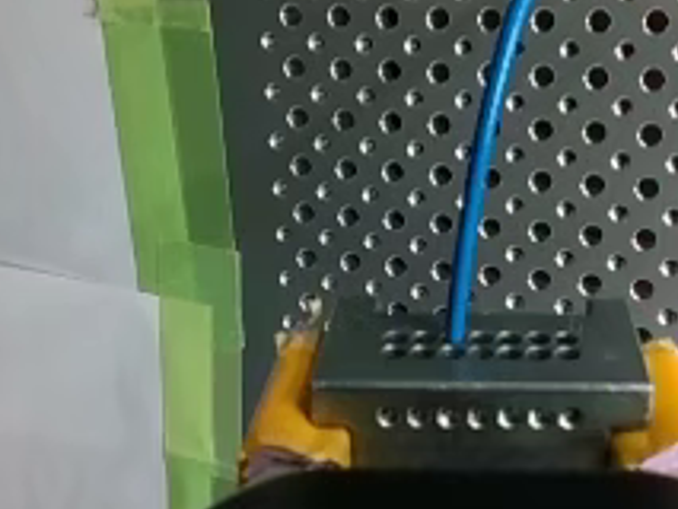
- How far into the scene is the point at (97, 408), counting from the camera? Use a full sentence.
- The depth of the point at (97, 408) is 0.487 m.
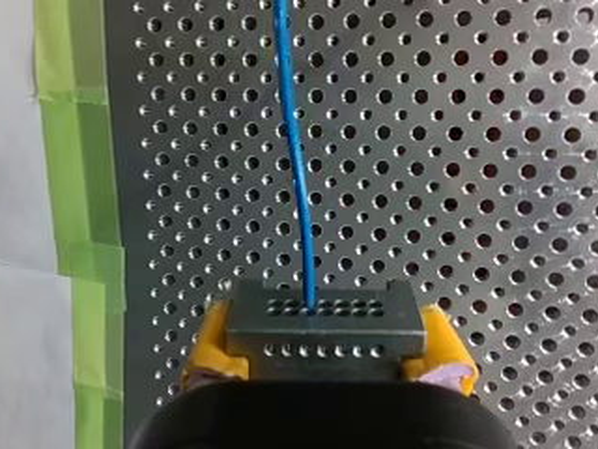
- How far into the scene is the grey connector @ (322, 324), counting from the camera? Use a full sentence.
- The depth of the grey connector @ (322, 324) is 0.113 m.
